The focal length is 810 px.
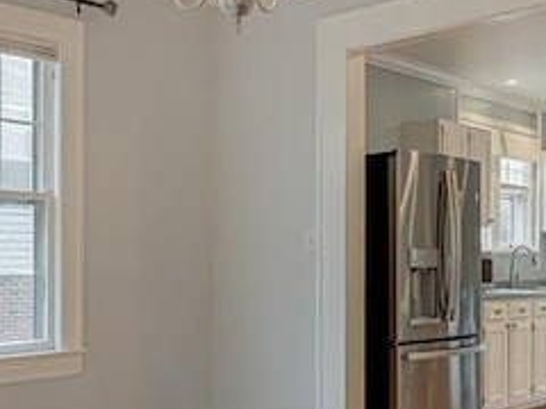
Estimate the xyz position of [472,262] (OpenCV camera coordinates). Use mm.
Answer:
(1291, 389, 5428)

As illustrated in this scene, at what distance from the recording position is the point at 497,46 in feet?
19.4

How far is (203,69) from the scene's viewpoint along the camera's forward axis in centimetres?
497

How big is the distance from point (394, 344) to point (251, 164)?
4.49ft

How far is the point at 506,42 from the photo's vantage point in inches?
228

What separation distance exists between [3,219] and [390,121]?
3310 mm

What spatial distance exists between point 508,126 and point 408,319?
3.37 m

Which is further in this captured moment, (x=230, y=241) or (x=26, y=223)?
(x=230, y=241)

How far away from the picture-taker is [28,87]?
4131 millimetres

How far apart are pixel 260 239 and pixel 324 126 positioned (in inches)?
31.0

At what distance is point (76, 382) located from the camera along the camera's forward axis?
4.19 m

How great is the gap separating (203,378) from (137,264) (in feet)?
2.84

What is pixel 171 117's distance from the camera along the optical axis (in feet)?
15.6

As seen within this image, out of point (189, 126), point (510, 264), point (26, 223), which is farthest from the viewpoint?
point (510, 264)

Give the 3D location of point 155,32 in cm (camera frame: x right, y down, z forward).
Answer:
(-69, -99, 470)

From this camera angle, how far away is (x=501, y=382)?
20.6ft

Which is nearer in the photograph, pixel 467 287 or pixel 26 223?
pixel 26 223

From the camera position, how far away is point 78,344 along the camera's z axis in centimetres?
419

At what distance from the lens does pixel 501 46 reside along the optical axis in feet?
19.4

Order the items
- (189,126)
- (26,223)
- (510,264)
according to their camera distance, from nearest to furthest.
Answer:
1. (26,223)
2. (189,126)
3. (510,264)

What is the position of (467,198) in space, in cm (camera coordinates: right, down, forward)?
(126, -3, 544)

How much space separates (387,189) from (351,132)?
70 cm
